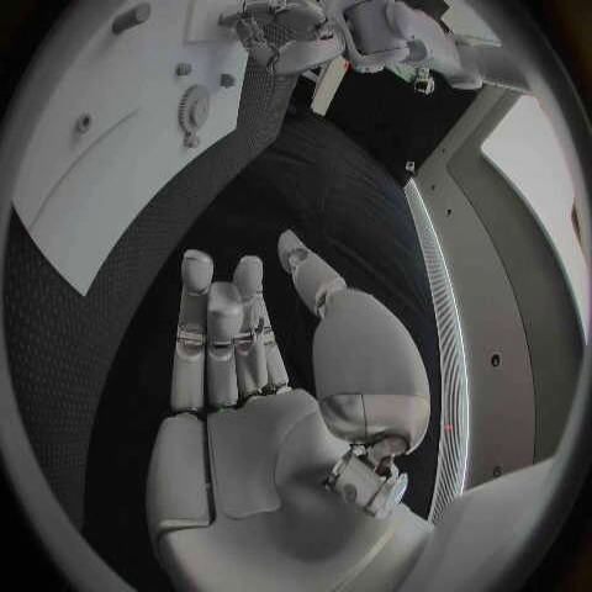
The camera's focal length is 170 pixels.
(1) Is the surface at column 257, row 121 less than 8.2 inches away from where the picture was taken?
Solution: Nope
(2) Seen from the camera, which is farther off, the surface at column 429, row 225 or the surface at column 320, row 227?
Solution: The surface at column 429, row 225
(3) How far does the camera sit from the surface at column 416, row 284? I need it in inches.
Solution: 44.6 inches
